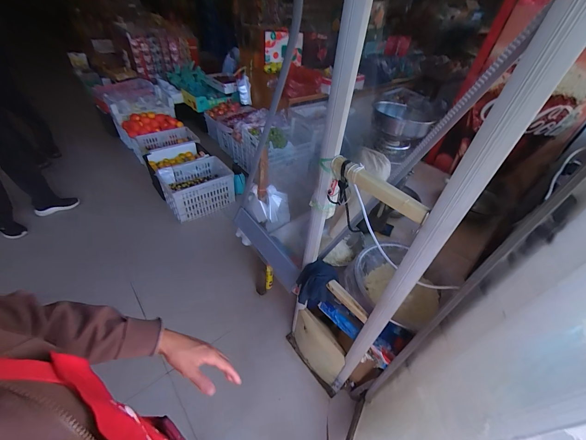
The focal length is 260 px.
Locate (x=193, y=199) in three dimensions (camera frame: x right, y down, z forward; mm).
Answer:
(-774, -160, 2007)

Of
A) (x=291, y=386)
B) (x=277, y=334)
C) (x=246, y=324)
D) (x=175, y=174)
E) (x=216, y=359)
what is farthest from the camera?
(x=175, y=174)

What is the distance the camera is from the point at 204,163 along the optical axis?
7.241ft

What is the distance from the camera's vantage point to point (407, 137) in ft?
3.416

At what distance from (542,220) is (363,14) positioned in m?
0.474

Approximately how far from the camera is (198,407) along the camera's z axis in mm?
1287

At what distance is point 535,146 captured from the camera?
153.2 cm

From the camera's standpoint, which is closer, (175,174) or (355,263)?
(355,263)

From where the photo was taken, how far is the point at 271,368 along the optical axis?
4.624 ft

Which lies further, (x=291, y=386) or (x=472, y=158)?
(x=291, y=386)

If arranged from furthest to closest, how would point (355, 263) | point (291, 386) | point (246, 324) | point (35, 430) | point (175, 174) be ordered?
point (175, 174) > point (246, 324) > point (291, 386) > point (355, 263) > point (35, 430)

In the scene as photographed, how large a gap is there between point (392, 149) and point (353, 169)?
0.576m

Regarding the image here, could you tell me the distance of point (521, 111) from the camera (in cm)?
35.8

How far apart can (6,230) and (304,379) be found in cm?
233.1

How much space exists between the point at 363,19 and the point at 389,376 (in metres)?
1.016

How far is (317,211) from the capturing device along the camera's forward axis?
2.673ft

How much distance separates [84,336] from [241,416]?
1177 mm

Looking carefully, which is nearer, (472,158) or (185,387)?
(472,158)

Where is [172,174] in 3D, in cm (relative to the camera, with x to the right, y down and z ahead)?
(-97.8, -36.6, 209.8)

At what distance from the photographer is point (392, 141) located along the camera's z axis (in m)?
1.076

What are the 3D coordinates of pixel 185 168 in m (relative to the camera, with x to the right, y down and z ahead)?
(-0.911, -0.435, 2.181)

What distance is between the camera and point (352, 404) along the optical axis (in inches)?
48.76

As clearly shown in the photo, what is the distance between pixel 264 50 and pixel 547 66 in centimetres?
265.0
